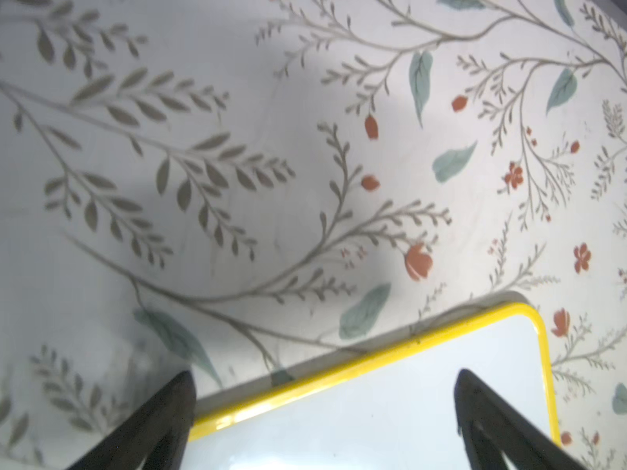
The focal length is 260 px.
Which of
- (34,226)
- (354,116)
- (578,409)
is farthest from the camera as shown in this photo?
(578,409)

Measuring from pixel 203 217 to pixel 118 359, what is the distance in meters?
0.054

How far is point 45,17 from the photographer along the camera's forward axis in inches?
3.46

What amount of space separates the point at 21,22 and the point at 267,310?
11.9 centimetres

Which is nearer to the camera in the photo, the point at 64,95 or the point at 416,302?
the point at 64,95

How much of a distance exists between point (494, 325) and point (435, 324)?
3.8 cm

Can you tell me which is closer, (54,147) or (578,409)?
(54,147)

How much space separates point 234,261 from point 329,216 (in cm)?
4.2

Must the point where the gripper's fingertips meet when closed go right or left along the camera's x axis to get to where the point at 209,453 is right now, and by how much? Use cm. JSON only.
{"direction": "left", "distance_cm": 4.3}

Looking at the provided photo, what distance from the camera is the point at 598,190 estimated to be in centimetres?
15.8

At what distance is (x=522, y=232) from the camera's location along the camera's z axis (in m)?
0.141

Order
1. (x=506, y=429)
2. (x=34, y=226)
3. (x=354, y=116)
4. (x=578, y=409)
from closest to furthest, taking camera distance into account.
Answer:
(x=506, y=429) → (x=34, y=226) → (x=354, y=116) → (x=578, y=409)

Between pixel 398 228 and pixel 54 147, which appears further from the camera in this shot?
pixel 398 228

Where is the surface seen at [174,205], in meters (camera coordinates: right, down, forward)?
(-0.050, -0.010, 0.098)

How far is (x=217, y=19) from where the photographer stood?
10.1 centimetres

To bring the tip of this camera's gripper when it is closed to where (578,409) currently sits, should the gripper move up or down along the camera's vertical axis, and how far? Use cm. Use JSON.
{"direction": "down", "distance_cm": 4.9}

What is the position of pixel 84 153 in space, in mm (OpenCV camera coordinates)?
(-76, -25, 91)

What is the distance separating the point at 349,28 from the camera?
11.5 cm

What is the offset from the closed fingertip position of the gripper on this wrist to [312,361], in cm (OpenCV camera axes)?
(-0.4, -0.1, 1.6)

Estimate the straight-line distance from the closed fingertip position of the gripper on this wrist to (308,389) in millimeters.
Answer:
18

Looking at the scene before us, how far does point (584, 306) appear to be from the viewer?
15.5 centimetres

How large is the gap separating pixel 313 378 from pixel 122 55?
13.3 cm

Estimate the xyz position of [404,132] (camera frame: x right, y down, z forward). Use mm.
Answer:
(43, -45, 122)

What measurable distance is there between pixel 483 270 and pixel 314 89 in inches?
4.65

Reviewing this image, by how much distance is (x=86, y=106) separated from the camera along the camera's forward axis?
0.298ft

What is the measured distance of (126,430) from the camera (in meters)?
0.070

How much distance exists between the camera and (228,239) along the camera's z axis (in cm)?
10.2
